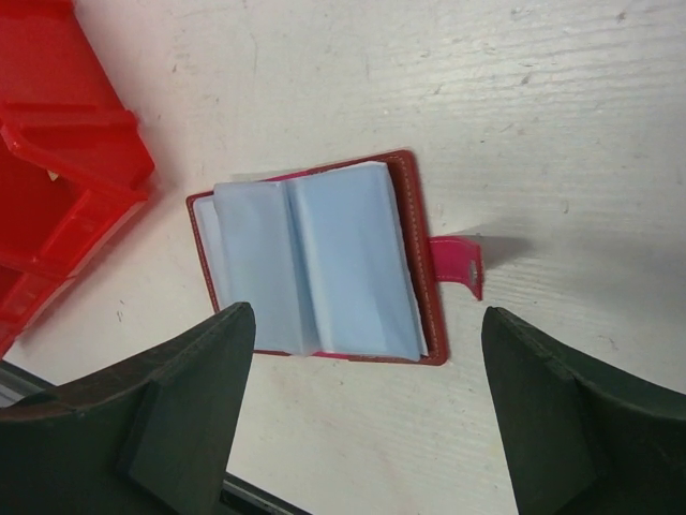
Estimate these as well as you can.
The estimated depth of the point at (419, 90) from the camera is 7.8 in.
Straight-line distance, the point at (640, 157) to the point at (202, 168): 9.2 in.
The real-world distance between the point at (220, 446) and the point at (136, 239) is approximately 10.4 in.
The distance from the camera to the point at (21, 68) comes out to 10.6 in.
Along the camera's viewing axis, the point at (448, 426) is 9.3 in out.
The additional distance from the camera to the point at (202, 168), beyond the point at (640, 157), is 5.1 in.
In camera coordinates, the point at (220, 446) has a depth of 4.7 in.
